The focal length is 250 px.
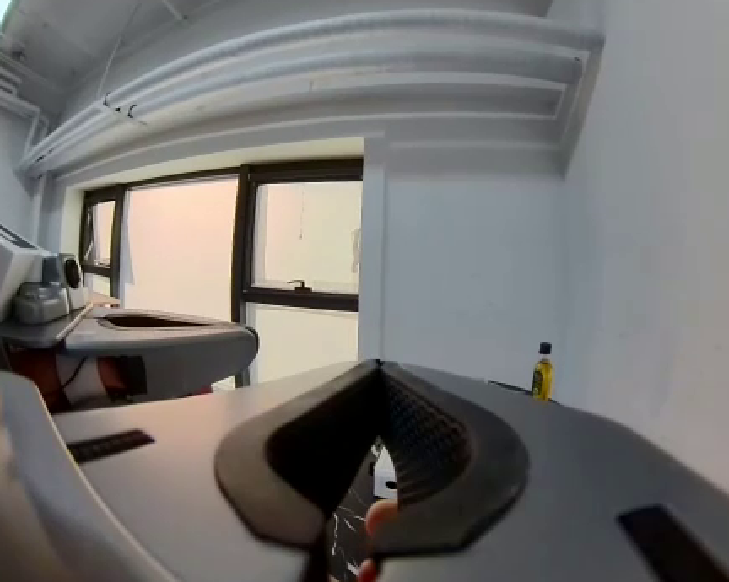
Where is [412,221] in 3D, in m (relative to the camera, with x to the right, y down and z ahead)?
(0.239, -0.342, 1.215)

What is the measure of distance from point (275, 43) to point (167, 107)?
36.84 inches

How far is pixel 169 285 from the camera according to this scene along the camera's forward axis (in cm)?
198.1

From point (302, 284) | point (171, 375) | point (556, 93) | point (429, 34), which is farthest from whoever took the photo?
point (302, 284)

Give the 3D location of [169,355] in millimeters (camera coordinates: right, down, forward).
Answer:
(-98, 36, 115)

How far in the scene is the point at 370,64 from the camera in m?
0.84

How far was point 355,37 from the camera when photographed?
0.69 metres

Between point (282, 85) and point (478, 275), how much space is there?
4.712ft

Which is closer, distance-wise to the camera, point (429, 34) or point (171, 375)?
point (171, 375)

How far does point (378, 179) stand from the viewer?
1.20 meters

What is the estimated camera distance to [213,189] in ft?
5.87

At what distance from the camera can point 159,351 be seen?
111 mm

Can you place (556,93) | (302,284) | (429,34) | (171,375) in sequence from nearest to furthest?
(171,375) < (429,34) < (556,93) < (302,284)

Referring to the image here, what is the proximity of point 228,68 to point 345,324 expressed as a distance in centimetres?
161.2

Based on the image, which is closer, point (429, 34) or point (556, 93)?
point (429, 34)

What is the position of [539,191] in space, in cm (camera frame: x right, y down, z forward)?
(88.7, -47.7, 104.9)

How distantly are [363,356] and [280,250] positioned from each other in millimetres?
928

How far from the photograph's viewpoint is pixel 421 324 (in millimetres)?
1260

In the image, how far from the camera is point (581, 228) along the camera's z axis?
91.5 centimetres

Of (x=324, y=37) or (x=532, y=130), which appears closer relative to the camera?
(x=324, y=37)

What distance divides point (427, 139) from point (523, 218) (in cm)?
65.1

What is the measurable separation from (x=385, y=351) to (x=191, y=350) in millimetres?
1240

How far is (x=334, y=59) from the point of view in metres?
0.85
